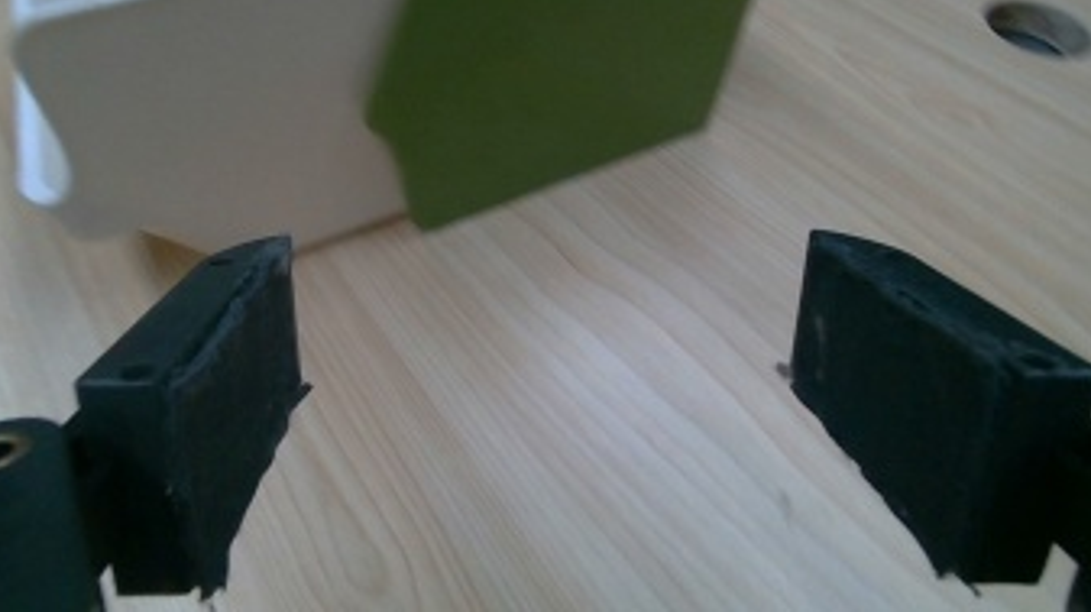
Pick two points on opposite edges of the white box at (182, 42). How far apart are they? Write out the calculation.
Physical size: about 8.7 cm
Opposite edges: (14, 42), (380, 42)
Size in pixels = 380 - 14 = 366 px
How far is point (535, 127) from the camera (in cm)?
24.9
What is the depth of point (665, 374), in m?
0.227
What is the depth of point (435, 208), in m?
0.256
